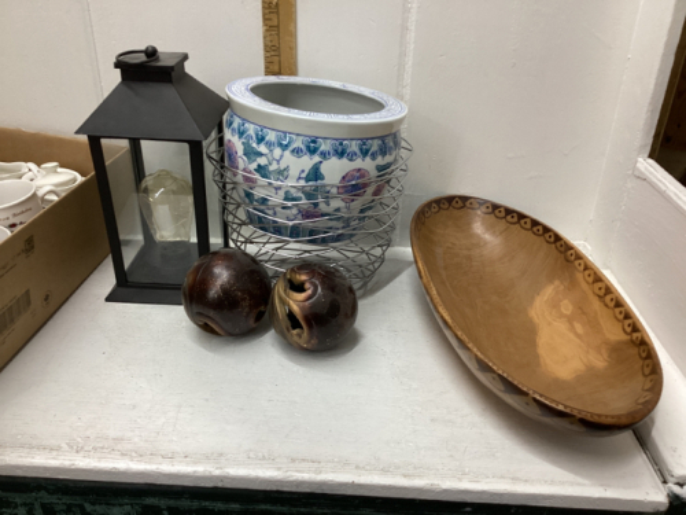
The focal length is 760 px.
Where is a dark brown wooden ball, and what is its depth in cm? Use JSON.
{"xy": [313, 306], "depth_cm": 76.2}
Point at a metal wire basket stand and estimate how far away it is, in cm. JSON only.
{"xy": [313, 221], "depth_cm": 83.1}
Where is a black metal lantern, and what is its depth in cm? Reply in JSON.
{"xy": [154, 173], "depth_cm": 87.2}
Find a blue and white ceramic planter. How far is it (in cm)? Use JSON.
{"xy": [310, 153], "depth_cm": 79.1}
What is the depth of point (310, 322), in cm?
76.3
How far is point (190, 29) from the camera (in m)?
0.91
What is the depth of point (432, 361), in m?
0.82
